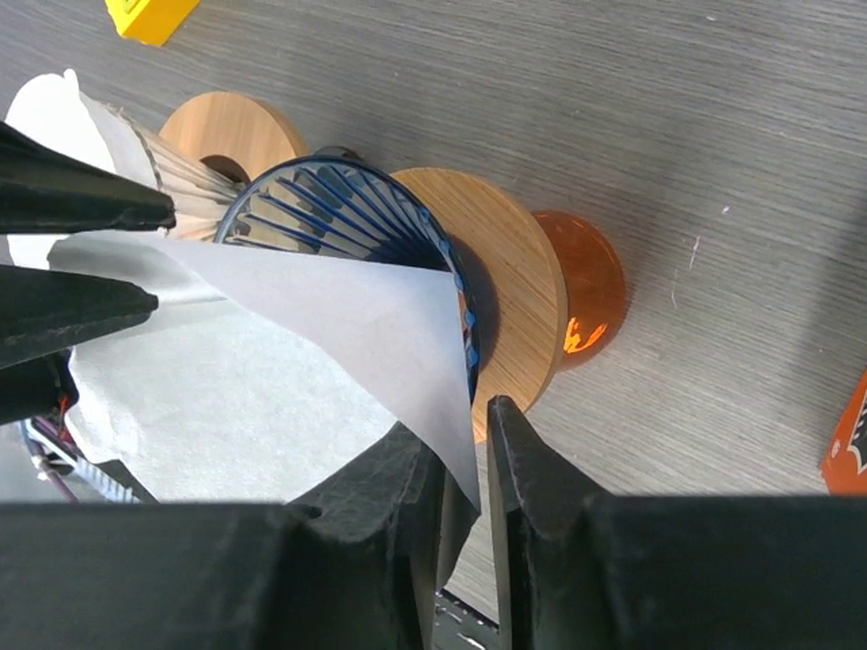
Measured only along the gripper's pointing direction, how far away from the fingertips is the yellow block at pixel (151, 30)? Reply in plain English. Projected onto the approach axis, the distance from the fingertips to the yellow block at pixel (151, 30) comes to 35.7 centimeters.
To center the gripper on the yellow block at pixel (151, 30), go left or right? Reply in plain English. To bring the tool in line with the yellow block at pixel (151, 30), nudge it left.
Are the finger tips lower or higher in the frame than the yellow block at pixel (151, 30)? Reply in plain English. The finger tips are lower in the frame.
